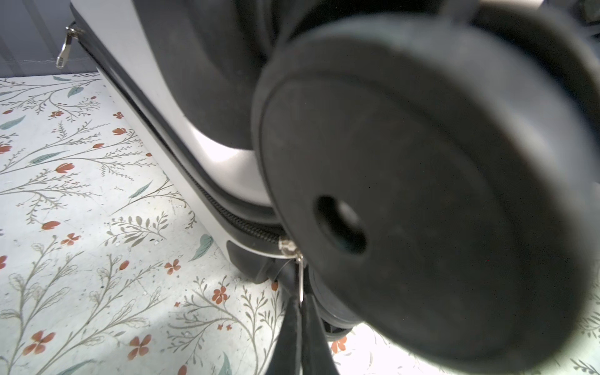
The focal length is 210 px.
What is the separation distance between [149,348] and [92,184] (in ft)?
0.580

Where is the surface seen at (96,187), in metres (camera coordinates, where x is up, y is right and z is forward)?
(0.001, -0.218, 0.224)

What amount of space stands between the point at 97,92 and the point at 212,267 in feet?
1.140

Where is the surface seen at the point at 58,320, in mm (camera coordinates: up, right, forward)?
(-89, -174, 150)

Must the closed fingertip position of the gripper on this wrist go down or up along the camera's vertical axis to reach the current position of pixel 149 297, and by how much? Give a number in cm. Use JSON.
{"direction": "down", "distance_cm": 3.1}

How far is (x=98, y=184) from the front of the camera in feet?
0.745

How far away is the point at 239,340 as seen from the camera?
0.528 feet

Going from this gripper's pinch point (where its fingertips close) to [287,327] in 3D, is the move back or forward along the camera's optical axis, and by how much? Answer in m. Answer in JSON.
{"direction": "back", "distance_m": 0.021}

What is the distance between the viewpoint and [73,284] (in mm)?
166

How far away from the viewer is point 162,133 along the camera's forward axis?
125 millimetres

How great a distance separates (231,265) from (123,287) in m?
0.084

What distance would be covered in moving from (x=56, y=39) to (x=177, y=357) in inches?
20.15

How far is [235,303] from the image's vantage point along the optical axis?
17.7 centimetres

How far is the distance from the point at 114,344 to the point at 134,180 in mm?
154

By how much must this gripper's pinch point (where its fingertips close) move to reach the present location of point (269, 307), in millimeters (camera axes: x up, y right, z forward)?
(-45, -25, 85)

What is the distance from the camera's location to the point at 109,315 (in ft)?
0.516

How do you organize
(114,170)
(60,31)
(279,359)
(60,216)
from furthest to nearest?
(60,31), (114,170), (60,216), (279,359)

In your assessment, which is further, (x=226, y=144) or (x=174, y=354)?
(x=174, y=354)

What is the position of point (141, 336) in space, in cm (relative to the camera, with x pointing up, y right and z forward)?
(-10.1, -11.6, 15.3)

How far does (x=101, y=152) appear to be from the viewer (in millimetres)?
256

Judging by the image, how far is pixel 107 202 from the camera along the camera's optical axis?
0.215 m

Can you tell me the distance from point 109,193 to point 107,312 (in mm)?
118

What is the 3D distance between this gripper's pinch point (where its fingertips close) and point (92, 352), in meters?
0.158

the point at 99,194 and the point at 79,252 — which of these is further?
the point at 99,194

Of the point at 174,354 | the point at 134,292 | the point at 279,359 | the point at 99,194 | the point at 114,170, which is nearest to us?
the point at 279,359

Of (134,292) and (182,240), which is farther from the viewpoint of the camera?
(182,240)

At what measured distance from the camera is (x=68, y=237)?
18.7 centimetres
